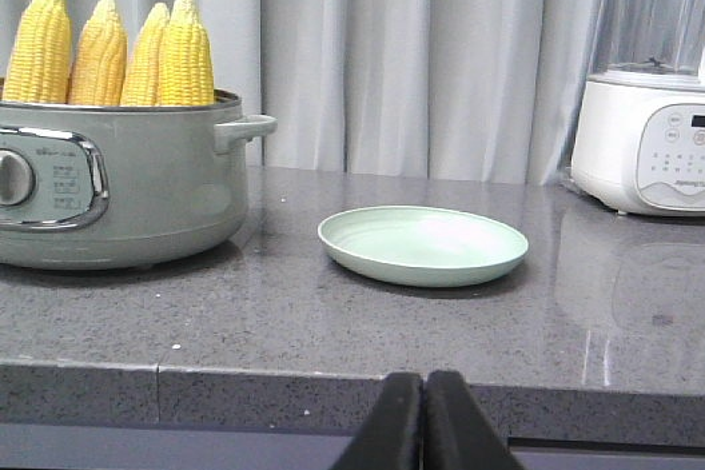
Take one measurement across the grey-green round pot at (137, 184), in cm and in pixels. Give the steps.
True span: about 12.2 cm
Edge pixels: (134, 107), (141, 264)
Span in the image = sqrt((141 - 134)^2 + (264 - 107)^2) = 157 px
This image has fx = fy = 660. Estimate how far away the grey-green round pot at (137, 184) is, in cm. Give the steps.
Depth = focal length * true span / span in the image = 660 * 12.2 / 157 = 51.3 cm
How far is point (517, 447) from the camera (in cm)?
44.6
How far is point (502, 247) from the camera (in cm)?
63.2
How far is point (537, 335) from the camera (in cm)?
49.5
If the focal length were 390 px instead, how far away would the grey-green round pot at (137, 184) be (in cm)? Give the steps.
Depth = focal length * true span / span in the image = 390 * 12.2 / 157 = 30.3 cm
